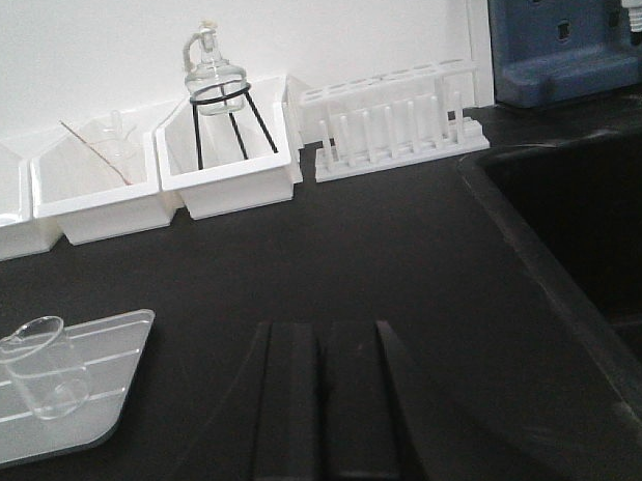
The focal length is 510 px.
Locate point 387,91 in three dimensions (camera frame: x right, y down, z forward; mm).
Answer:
(84, -187, 640)

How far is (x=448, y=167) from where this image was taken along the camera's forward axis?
618 millimetres

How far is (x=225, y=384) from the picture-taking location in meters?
0.375

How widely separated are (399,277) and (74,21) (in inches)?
24.00

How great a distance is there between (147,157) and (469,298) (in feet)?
1.352

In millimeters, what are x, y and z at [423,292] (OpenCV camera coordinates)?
(83, 43, 417)

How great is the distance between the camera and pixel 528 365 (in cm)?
32.5

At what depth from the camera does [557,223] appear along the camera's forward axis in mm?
645

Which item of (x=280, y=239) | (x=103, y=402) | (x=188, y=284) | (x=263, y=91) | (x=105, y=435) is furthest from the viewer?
(x=263, y=91)

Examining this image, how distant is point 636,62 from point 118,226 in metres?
0.688

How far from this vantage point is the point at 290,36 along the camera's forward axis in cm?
74.0

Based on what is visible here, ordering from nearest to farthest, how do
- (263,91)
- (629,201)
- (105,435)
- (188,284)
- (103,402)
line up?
(105,435)
(103,402)
(188,284)
(629,201)
(263,91)

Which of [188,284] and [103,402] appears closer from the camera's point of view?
[103,402]

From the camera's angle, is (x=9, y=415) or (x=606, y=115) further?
(x=606, y=115)

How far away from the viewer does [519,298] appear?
384 mm

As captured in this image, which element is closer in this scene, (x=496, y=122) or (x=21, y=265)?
(x=21, y=265)

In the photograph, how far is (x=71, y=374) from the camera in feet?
1.288

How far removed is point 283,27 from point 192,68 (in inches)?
6.48

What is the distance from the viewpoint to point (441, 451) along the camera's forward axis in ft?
0.233

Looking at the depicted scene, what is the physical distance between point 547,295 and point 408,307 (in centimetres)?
10.1

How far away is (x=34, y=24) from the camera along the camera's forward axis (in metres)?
0.727

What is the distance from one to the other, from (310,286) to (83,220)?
0.337 metres

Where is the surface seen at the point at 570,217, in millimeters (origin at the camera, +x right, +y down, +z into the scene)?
(304, -29, 628)
